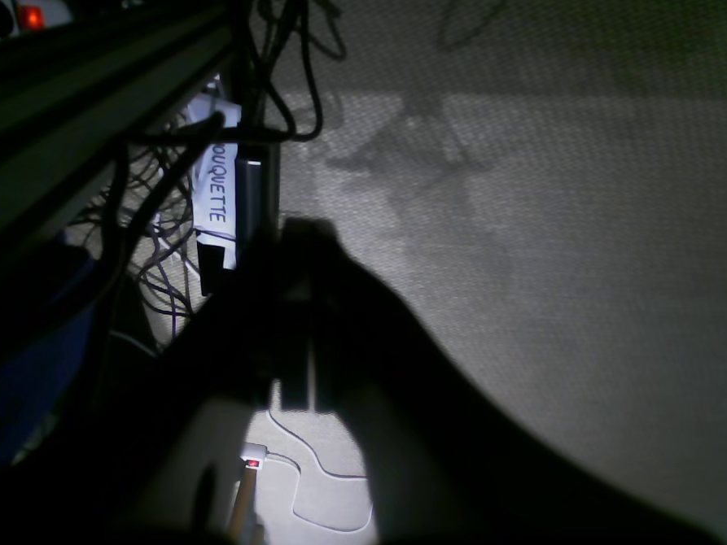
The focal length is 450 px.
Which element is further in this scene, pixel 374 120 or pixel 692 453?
pixel 692 453

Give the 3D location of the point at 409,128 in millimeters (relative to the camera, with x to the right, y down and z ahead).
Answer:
(59, -194, 617)

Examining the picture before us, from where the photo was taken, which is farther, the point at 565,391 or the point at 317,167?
the point at 565,391

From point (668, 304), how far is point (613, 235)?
0.170 metres

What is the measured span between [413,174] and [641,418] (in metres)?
0.671

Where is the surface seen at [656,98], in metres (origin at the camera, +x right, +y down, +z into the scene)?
(0.362, -0.219, 0.617)

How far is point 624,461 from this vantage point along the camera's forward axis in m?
0.986

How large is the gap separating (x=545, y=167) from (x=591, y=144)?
60mm

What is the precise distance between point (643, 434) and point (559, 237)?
1.649ft

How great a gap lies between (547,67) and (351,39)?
24.5 cm

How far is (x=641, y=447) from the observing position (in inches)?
37.85

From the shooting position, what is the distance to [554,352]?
0.827 metres

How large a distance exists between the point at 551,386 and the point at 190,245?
69.2 centimetres

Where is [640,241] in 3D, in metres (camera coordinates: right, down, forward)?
(0.402, -0.044, 0.720)

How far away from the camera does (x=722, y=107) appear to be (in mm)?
628

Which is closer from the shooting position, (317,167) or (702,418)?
(317,167)

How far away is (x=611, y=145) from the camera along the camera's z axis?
0.645m

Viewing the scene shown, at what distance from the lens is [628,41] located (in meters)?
0.581

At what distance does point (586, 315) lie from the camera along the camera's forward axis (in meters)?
0.786

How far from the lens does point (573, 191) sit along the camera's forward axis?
0.675 meters

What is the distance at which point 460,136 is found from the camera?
24.67 inches
